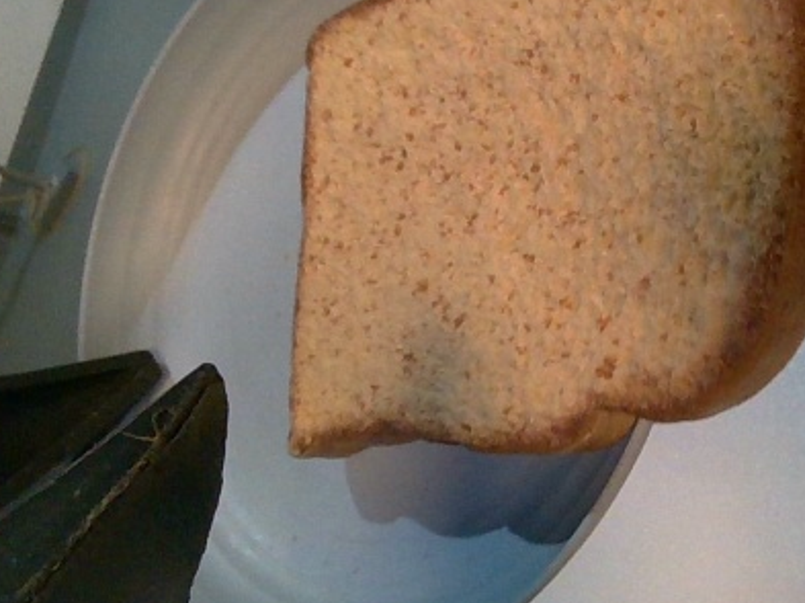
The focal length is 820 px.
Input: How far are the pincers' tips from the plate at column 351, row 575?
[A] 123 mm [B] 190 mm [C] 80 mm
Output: A
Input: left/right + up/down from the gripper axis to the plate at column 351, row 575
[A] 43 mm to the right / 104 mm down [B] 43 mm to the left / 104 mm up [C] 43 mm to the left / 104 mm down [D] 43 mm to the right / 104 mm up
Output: C
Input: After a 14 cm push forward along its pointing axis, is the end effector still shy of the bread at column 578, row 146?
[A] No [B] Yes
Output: A
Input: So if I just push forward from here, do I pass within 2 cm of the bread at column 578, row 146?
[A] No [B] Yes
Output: B
